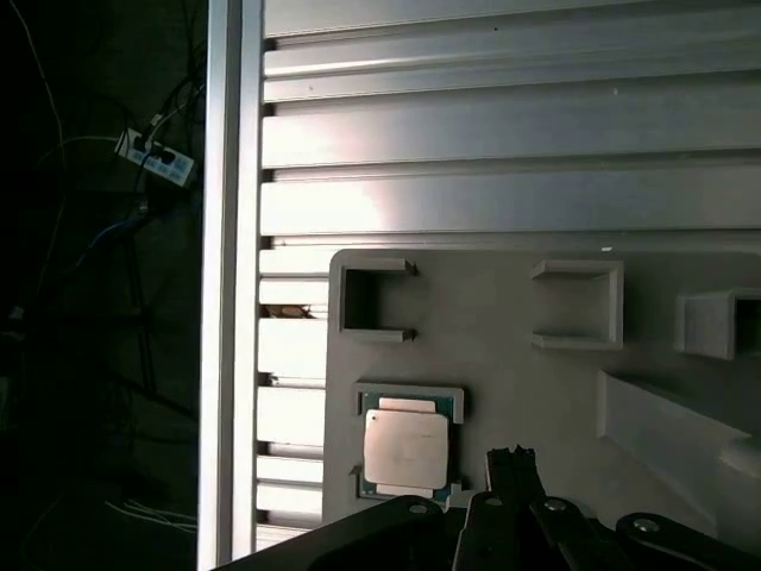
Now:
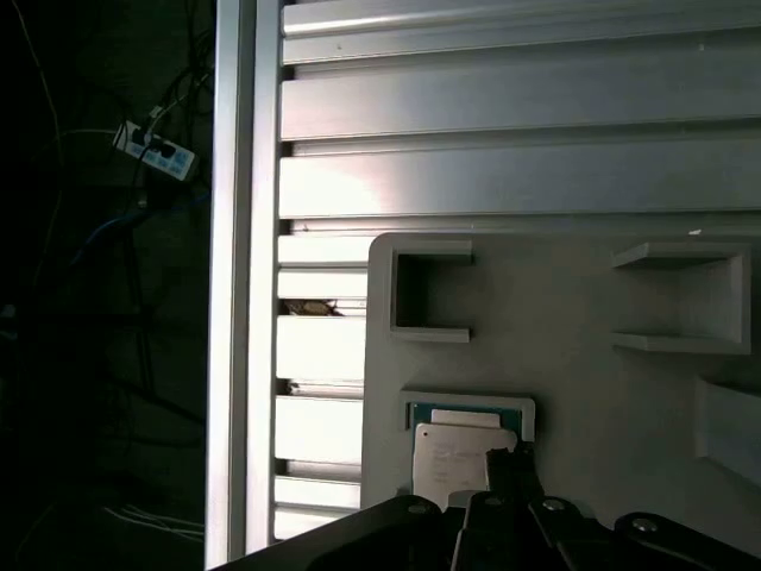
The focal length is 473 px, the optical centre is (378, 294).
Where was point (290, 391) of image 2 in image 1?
[271, 384]
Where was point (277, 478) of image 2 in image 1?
[259, 458]
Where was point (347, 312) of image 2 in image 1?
[319, 315]
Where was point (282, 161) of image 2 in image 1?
[263, 185]
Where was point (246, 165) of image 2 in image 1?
[232, 189]
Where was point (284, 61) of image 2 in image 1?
[265, 100]
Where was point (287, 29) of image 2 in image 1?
[267, 72]
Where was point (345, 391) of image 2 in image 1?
[315, 383]
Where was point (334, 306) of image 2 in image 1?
[308, 310]
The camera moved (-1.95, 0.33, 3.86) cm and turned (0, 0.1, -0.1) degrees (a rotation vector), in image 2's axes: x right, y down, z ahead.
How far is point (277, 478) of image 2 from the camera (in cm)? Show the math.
Match in image 1: (259, 458)
Lens distortion: small
Without the rotation = (259, 458) rotated by (0, -0.1, 0.1) degrees = (258, 458)
Parallax in y = 458 − 478 = -20 px
Pixels from centre = 458 − 294 = 164 px
Depth = (focal length × move down − pixels from centre × move ahead) ÷ parallax = (473 × 0.33 − 164 × 3.86) ÷ (-20) = (156.09 − 633.04) ÷ (-20) = -476.95 ÷ (-20) = 23.8 cm
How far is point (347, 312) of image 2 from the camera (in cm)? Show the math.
Match in image 1: (319, 315)
Lens distortion: small
Without the rotation = (319, 315) rotated by (0, -0.1, 0.1) degrees = (318, 315)
Parallax in x = 318 − 347 = -29 px
Pixels from centre = 318 − 378 = -60 px
Depth = (focal length × move right − pixels from centre × move ahead) ÷ parallax = (473 × (-1.95) − (-60) × 3.86) ÷ (-29) = (-922.35 − (-231.6)) ÷ (-29) = -690.75 ÷ (-29) = 23.8 cm
